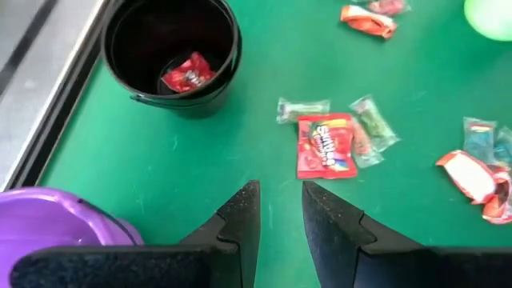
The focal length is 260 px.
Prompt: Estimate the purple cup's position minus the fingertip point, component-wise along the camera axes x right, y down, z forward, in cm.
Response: (-23.3, 5.9, 16.3)

